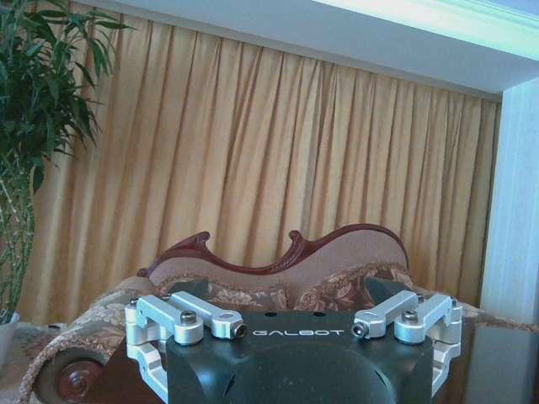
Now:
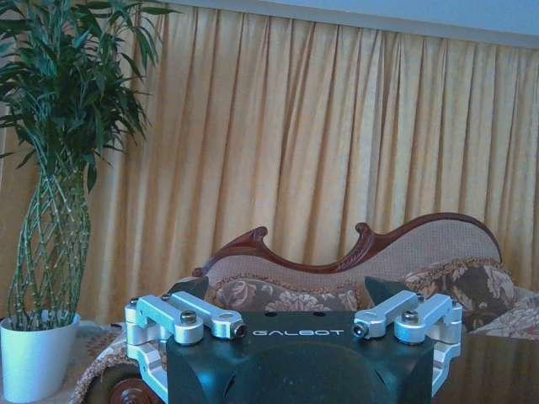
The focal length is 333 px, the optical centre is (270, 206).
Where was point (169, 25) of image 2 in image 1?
[123, 38]
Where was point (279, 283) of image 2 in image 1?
[218, 282]
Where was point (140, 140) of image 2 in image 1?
[90, 145]
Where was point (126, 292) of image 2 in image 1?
[68, 292]
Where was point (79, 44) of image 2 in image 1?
[33, 52]
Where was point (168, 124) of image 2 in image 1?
[118, 130]
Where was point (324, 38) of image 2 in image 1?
[270, 62]
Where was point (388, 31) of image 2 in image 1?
[326, 62]
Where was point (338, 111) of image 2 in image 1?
[280, 129]
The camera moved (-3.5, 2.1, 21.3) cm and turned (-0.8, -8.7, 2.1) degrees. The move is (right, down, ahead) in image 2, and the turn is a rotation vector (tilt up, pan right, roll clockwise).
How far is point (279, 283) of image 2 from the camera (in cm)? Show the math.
Same point in image 1: (218, 282)
Lens distortion: small
With the camera's turn undone = (218, 282) rotated by (0.8, 8.7, -2.1) degrees = (272, 277)
Shift in x = 272 - 279 = -7 px, too small to triangulate
Estimated depth ~ 161.3 cm
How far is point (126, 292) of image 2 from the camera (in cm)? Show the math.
Same point in image 1: (68, 292)
Lens distortion: small
With the camera's turn undone = (68, 292) rotated by (0.8, 8.7, -2.1) degrees = (135, 287)
Shift in x = 135 - 126 = 9 px, too small to triangulate
Estimated depth ~ 228.2 cm
